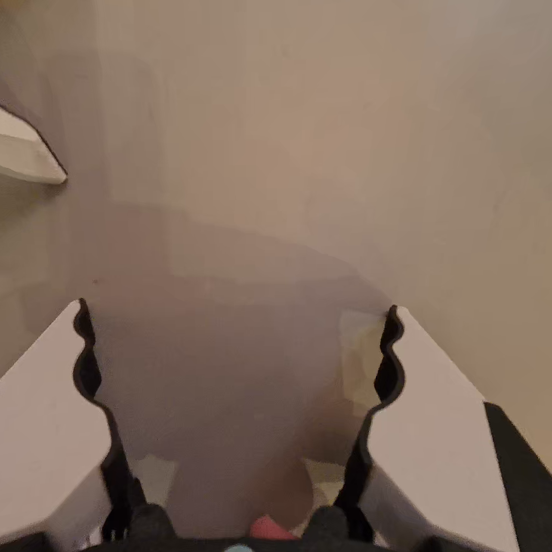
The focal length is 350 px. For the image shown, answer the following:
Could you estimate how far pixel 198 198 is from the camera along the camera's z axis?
6.14 inches

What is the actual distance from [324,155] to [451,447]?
5.15 inches

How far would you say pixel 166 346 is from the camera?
13.8 centimetres

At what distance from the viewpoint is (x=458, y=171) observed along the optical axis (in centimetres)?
17.4

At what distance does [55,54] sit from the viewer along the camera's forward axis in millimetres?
165

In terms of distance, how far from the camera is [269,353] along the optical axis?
14.3 centimetres

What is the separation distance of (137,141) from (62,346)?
103 millimetres

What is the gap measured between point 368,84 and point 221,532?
0.20 meters

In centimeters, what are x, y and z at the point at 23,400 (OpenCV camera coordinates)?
(-6.0, 3.0, 7.1)

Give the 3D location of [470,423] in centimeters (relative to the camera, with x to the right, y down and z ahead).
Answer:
(4.3, 3.4, 7.9)

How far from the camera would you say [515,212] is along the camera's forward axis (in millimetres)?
172

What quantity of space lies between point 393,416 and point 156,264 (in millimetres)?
110

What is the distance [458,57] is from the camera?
18.8cm

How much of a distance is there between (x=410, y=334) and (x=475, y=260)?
0.237 feet

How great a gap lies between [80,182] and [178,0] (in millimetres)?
97

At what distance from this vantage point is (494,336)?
15.6 cm

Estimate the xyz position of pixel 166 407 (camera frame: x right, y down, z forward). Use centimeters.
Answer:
(-4.6, 5.5, 13.1)

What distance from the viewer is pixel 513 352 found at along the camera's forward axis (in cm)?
15.6
